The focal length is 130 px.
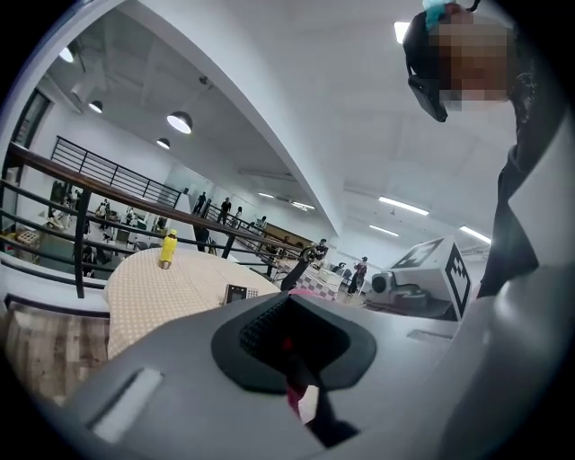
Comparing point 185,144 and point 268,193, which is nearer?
point 185,144

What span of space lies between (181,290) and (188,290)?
0.119ft

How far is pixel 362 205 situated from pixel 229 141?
619.5 centimetres

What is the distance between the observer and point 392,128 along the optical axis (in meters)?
1.95

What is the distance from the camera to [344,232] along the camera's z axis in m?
6.81

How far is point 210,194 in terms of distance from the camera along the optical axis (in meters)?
6.93

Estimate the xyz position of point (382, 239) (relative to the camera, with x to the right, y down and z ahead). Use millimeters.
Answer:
(4856, 578, 6186)

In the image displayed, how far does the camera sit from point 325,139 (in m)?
2.56

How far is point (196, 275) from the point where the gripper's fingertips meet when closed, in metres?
0.83

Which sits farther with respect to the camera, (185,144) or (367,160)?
(185,144)

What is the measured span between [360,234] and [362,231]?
8.51 inches

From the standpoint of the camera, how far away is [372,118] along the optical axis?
1961mm

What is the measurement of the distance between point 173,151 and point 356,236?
30.608ft

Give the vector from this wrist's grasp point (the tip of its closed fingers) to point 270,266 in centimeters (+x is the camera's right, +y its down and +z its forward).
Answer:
(-24.6, 47.5, 171.8)

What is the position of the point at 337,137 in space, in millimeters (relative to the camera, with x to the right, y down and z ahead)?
(1195, -2223, 2833)

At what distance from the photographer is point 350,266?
6379mm

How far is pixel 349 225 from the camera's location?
6.81 metres

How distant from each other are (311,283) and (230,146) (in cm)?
602.6

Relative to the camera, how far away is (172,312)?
14.83 inches

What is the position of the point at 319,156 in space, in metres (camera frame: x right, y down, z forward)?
(0.654, -1.500, 2.614)

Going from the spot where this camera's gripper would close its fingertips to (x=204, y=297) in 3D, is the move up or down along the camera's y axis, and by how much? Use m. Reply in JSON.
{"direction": "down", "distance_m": 0.282}

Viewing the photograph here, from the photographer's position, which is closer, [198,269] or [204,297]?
[204,297]

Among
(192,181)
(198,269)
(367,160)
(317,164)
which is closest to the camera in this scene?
(198,269)

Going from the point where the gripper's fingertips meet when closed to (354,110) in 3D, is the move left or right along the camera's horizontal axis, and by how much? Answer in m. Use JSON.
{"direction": "right", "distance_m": 1.284}

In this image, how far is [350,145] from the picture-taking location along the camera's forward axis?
116.28 inches

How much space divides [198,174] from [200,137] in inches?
76.58

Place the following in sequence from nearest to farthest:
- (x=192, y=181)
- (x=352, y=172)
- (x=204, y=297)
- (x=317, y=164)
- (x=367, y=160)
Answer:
(x=204, y=297) < (x=317, y=164) < (x=367, y=160) < (x=352, y=172) < (x=192, y=181)
